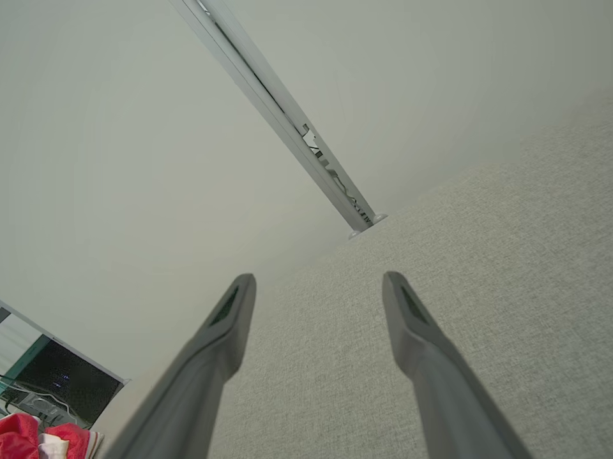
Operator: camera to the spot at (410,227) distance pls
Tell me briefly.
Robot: Close to 37.7 cm.
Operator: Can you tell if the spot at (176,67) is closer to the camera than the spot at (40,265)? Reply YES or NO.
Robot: YES
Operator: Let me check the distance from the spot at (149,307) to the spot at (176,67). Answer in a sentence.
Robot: I'd say 64.1 cm.
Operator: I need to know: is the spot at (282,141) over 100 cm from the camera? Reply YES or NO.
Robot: NO
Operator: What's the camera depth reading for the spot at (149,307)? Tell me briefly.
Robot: Close to 91.3 cm.
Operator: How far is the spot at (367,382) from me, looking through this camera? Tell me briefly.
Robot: Estimated at 23.5 cm.
